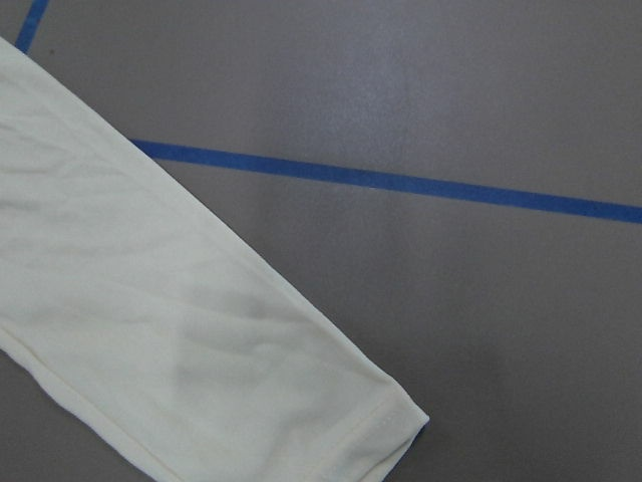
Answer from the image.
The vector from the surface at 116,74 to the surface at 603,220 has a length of 294 mm.
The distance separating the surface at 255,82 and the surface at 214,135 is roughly 42 mm.
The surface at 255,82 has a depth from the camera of 279 mm.
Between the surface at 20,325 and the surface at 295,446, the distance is 153 mm.
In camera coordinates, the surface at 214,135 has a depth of 269 mm.
